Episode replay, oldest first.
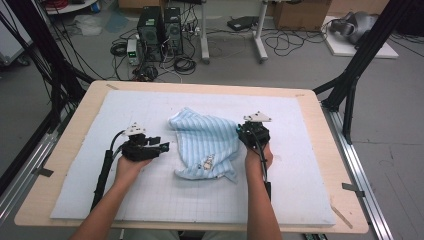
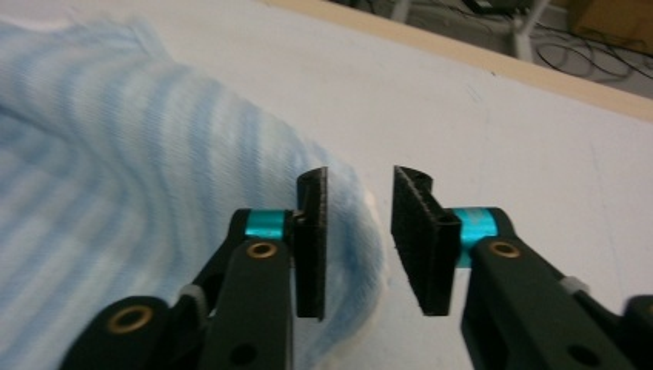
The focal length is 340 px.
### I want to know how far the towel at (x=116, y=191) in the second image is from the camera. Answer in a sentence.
The distance from the camera to the towel at (x=116, y=191) in the second image is 156 millimeters.

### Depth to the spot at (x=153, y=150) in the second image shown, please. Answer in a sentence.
Measured from the camera, the spot at (x=153, y=150) in the second image shown is 137 millimeters away.

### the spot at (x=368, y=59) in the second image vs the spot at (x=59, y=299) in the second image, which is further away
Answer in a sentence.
Comparing how far the spot at (x=368, y=59) in the second image and the spot at (x=59, y=299) in the second image are from the camera, the farther is the spot at (x=368, y=59) in the second image.

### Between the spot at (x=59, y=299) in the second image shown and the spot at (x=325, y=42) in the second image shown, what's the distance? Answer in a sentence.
The spot at (x=59, y=299) in the second image shown and the spot at (x=325, y=42) in the second image shown are 233 millimeters apart.

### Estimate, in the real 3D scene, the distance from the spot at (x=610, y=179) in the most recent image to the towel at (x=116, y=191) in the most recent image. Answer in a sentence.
The Euclidean distance from the spot at (x=610, y=179) in the most recent image to the towel at (x=116, y=191) in the most recent image measures 279 millimeters.

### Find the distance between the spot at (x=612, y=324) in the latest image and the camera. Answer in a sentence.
The photo places the spot at (x=612, y=324) in the latest image at a depth of 57 millimeters.

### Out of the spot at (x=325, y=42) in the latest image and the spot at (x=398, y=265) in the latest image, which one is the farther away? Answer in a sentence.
Comparing the spot at (x=325, y=42) in the latest image with the spot at (x=398, y=265) in the latest image, the object at greater depth is the spot at (x=325, y=42) in the latest image.

